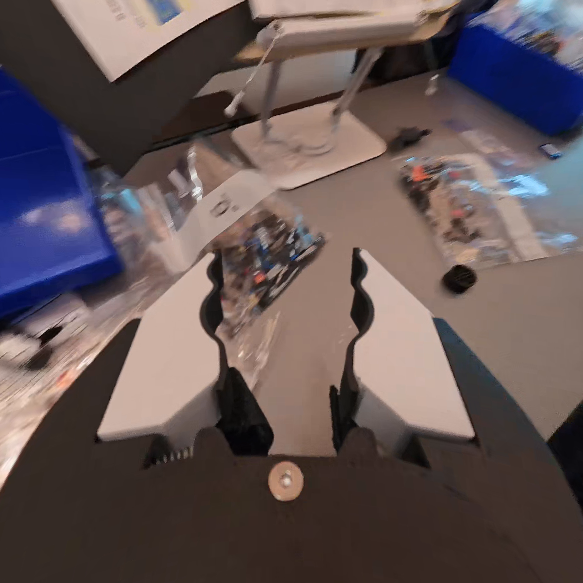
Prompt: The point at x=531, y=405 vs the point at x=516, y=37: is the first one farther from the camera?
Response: nope

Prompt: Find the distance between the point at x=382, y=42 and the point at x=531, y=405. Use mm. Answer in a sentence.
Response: The vector from the point at x=382, y=42 to the point at x=531, y=405 has a length of 449 millimeters.

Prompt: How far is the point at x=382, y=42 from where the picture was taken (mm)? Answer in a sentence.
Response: The point at x=382, y=42 has a depth from the camera of 348 millimeters.

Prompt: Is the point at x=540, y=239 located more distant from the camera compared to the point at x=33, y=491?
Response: yep

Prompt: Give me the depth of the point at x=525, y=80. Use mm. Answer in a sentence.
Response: The range from the camera to the point at x=525, y=80 is 532 millimeters.

